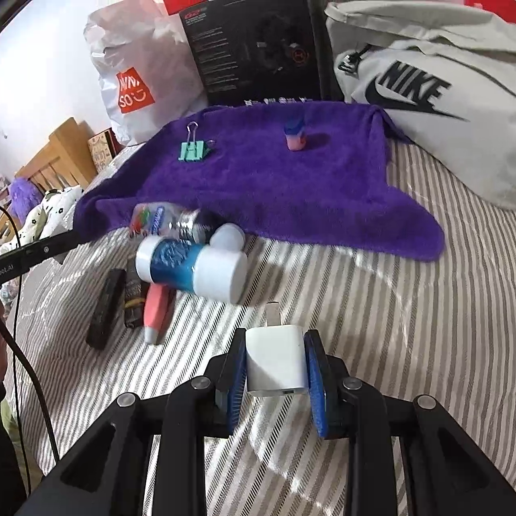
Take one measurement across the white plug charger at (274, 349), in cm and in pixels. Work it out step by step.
Real size ≈ 2.4 cm
Edges: (246, 351), (304, 348)
Apparent size = √((304 − 246)² + (351 − 348)²) = 58 px
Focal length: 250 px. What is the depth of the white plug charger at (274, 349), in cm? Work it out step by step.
Depth = focal length × real size / apparent size = 250 × 2.4 / 58 = 10.3 cm
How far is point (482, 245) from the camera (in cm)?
15.4
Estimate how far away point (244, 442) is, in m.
0.117
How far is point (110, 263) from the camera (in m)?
0.224
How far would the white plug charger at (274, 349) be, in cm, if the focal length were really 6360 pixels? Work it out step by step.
Depth = focal length × real size / apparent size = 6360 × 2.4 / 58 = 263.2 cm
